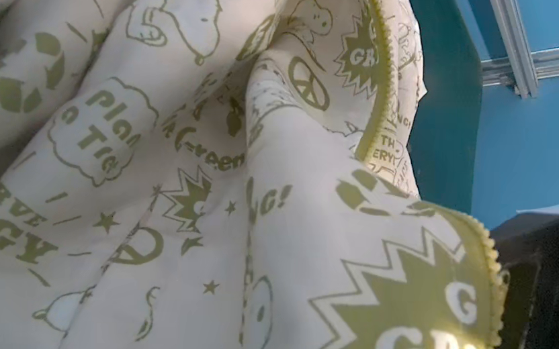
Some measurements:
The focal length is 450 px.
Input: the zipper at (380, 34) further from lens than the point at (332, 335)
Return a boolean.
Output: true
Input: Work out how far the point at (191, 282) is from the camera's viewpoint. Use mm. Reply in plain English.
Output: 174 millimeters from the camera.
Input: How far does the camera sit from the point at (35, 85)? Use mm. Reply in plain English.
Output: Its depth is about 168 millimeters.
Input: What's the straight distance from the zipper at (380, 34) over to the point at (433, 12)? Use mm. Reply in plain English.
Output: Around 421 millimeters.
Input: From the camera's viewpoint, is the point at (76, 298) closer in than the point at (433, 12)? Return a boolean.
Output: true
